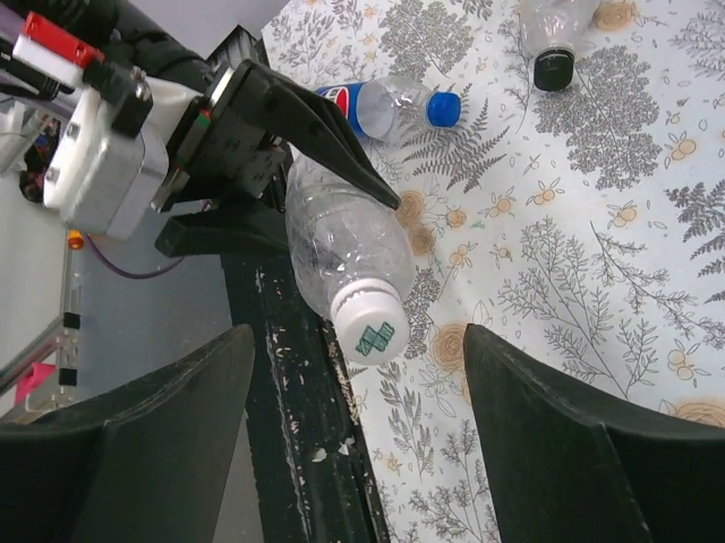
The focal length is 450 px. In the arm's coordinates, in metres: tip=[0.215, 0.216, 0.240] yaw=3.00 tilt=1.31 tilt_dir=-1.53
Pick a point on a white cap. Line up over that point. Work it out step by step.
White cap: at (366, 311)
Spot straight below the gripper: (535, 399)
Error right in the picture ≈ -0.009 m
Error up in the picture ≈ 0.014 m
Picture right, in the arm's axes = (cos(yaw), sin(yaw)) = (cos(3.00), sin(3.00)) = (-0.990, 0.141)
Picture up, in the arm's axes = (-sin(yaw), cos(yaw)) = (-0.141, -0.990)
Move = error right × picture right + error up × picture up = -0.009 × (-0.990, 0.141) + 0.014 × (-0.141, -0.990) = (0.007, -0.015) m
Target = tip + move = (0.215, 0.216) + (0.007, -0.015) = (0.222, 0.201) m
Length of the move = √(0.007² + (-0.015)²) = 0.017 m
Lined up before the move (within 0.02 m)? 0.017 < 0.02, so yes
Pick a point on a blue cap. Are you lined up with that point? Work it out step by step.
Blue cap: at (444, 104)
Spot straight below the gripper: (535, 399)
Error right in the picture ≈ -0.032 m
Error up in the picture ≈ 0.251 m
Picture right, in the arm's axes = (cos(yaw), sin(yaw)) = (cos(3.00), sin(3.00)) = (-0.990, 0.141)
Picture up, in the arm's axes = (-sin(yaw), cos(yaw)) = (-0.141, -0.990)
Move = error right × picture right + error up × picture up = -0.032 × (-0.990, 0.141) + 0.251 × (-0.141, -0.990) = (-0.004, -0.253) m
Target = tip + move = (0.215, 0.216) + (-0.004, -0.253) = (0.211, -0.037) m
Length of the move = √((-0.004)² + (-0.253)²) = 0.253 m
Lined up (within 0.02 m)? 0.253 ≥ 0.02, so no
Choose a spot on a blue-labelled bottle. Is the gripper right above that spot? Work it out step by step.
Blue-labelled bottle: at (391, 108)
Spot straight below the gripper: (535, 399)
Error right in the picture ≈ -0.094 m
Error up in the picture ≈ 0.290 m
Picture right, in the arm's axes = (cos(yaw), sin(yaw)) = (cos(3.00), sin(3.00)) = (-0.990, 0.141)
Picture up, in the arm's axes = (-sin(yaw), cos(yaw)) = (-0.141, -0.990)
Move = error right × picture right + error up × picture up = -0.094 × (-0.990, 0.141) + 0.290 × (-0.141, -0.990) = (0.052, -0.300) m
Target = tip + move = (0.215, 0.216) + (0.052, -0.300) = (0.267, -0.084) m
Length of the move = √(0.052² + (-0.300)²) = 0.304 m
Lined up (within 0.02 m)? 0.304 ≥ 0.02, so no
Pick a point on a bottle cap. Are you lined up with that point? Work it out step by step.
Bottle cap: at (555, 62)
Spot straight below the gripper: (535, 399)
Error right in the picture ≈ 0.061 m
Error up in the picture ≈ 0.251 m
Picture right, in the arm's axes = (cos(yaw), sin(yaw)) = (cos(3.00), sin(3.00)) = (-0.990, 0.141)
Picture up, in the arm's axes = (-sin(yaw), cos(yaw)) = (-0.141, -0.990)
Move = error right × picture right + error up × picture up = 0.061 × (-0.990, 0.141) + 0.251 × (-0.141, -0.990) = (-0.096, -0.240) m
Target = tip + move = (0.215, 0.216) + (-0.096, -0.240) = (0.119, -0.024) m
Length of the move = √((-0.096)² + (-0.240)²) = 0.258 m
Lined up (within 0.02 m)? 0.258 ≥ 0.02, so no
